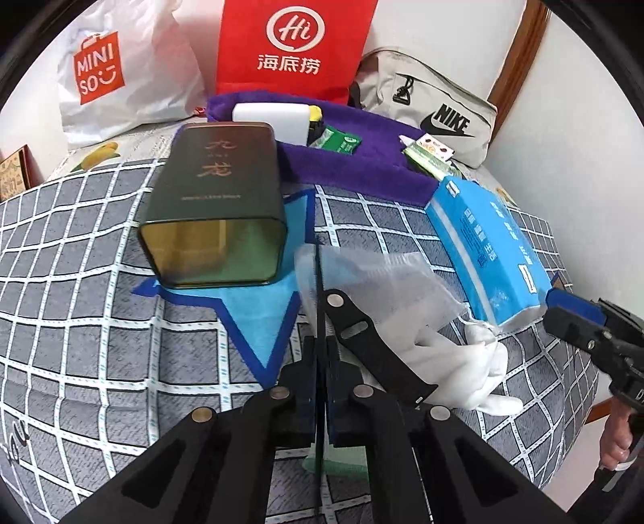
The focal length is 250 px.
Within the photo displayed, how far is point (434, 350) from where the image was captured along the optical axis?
13.5 cm

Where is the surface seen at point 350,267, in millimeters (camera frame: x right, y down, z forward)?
(24, -9, 181)

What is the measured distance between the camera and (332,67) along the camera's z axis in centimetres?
28.5

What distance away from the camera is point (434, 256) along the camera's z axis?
0.218m

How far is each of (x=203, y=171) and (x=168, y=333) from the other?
9.6 cm

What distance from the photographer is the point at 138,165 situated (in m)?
0.178

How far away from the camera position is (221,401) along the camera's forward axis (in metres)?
0.112

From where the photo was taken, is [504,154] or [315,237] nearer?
[315,237]

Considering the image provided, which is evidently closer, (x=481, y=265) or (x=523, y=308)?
(x=523, y=308)

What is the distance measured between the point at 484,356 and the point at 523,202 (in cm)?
65.5

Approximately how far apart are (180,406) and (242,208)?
0.353 ft

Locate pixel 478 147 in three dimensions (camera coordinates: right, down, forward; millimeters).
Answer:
(348, -287, 394)

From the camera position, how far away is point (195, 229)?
10.8 cm

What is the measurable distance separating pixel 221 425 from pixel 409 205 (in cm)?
26.3

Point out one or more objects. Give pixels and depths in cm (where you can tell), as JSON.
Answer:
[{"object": "black watch strap", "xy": [374, 343], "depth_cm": 14.0}, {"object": "white glove", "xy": [463, 371], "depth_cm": 12.3}, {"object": "dark green tin", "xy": [217, 206], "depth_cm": 10.8}, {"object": "white mesh drawstring pouch", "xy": [382, 282]}]

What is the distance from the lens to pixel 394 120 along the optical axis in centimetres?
34.7

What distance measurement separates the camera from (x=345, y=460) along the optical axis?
10.1cm

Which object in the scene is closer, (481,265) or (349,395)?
(349,395)
